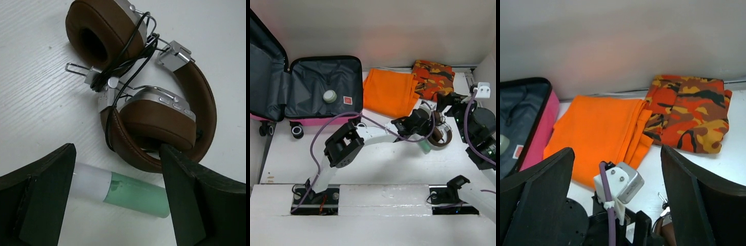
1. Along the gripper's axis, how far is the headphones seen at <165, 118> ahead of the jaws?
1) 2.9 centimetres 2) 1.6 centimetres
1
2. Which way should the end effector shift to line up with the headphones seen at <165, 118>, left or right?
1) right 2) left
1
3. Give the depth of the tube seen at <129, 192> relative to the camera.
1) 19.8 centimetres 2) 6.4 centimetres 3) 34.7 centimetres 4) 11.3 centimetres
1
